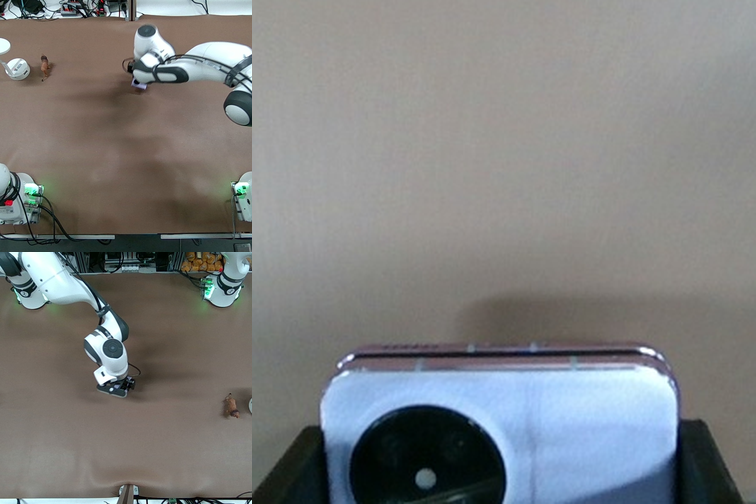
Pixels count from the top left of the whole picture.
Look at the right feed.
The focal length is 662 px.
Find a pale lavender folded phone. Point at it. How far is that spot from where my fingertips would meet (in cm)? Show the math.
Where the fingertips would meet: pixel (505, 441), depth ≈ 16.4 cm
Pale lavender folded phone: pixel (497, 470), depth ≈ 13.2 cm
Ahead = object depth − fingertip depth = 13.2 − 16.4 = -3.2 cm
Right of the fingertips ≈ 0.1 cm
Down from the fingertips ≈ -0.6 cm
Straight-line distance = √(ahead² + right² + down²) = √((-3.2)² + 0.1² + (-0.6)²) = 3.3 cm
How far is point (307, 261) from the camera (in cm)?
19.1
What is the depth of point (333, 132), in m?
0.188
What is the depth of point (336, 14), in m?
0.186
